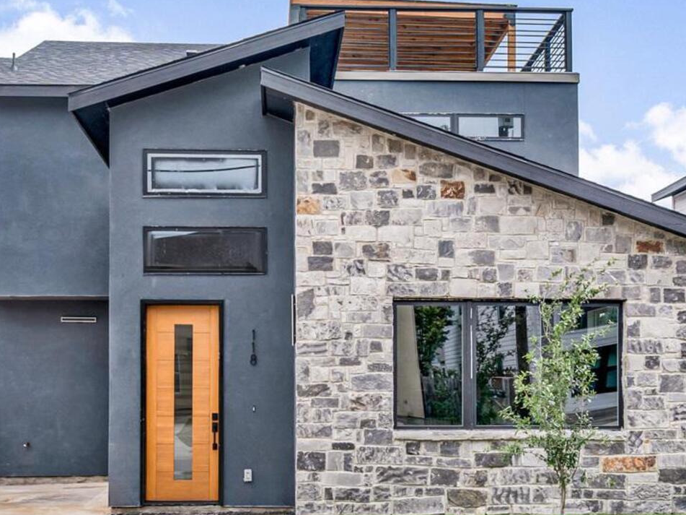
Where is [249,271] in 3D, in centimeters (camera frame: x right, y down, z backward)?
(-104, 15, -1080)

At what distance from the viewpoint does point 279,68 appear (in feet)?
37.1

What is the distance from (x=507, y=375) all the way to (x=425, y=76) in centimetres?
718

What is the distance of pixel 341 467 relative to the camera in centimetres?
981

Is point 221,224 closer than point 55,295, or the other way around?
point 221,224

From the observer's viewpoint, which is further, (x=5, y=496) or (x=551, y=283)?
(x=5, y=496)

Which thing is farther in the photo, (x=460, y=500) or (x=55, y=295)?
(x=55, y=295)

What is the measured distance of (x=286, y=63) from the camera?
1134cm

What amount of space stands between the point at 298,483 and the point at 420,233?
9.41ft

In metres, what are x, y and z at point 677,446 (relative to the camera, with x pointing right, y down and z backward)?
(3.51, 1.98, -9.98)

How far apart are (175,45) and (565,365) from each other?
36.2 feet

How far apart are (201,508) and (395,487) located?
2.26 meters

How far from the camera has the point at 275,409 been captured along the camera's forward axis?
10718 millimetres

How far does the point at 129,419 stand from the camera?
10.6 m

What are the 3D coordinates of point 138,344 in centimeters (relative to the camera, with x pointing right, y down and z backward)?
(-224, 96, -1062)

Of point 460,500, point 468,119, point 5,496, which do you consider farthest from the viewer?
point 468,119

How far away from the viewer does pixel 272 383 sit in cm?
1074

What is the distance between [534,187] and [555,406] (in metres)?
2.74

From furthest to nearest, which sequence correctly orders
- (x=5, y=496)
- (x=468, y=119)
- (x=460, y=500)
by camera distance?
(x=468, y=119), (x=5, y=496), (x=460, y=500)

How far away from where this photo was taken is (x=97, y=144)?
38.9 ft

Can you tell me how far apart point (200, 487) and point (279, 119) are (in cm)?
422

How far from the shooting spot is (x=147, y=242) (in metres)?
10.7

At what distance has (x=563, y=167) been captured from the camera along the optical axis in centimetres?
1563
